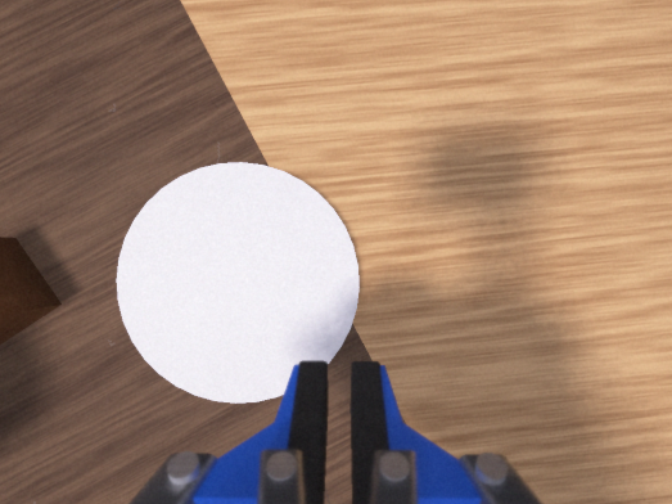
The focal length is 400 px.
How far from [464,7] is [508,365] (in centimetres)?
15.3

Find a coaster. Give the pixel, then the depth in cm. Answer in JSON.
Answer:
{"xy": [237, 280], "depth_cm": 16.4}

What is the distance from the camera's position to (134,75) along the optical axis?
0.17 metres

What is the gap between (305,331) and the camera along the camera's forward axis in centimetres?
16.3

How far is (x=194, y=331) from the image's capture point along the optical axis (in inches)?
6.43

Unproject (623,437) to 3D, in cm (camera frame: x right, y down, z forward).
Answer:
(12.6, 8.1, 16.7)

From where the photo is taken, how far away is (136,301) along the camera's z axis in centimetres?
16.3

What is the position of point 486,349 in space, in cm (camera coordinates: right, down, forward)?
(6.5, 4.2, 16.8)

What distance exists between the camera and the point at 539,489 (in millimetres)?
167

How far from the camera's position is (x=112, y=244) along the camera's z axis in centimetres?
16.8

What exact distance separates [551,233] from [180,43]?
0.17m

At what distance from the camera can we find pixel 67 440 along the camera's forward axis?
0.548 feet

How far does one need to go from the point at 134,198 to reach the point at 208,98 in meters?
0.05

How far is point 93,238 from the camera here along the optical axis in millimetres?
168

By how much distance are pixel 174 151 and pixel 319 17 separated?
8.2 centimetres
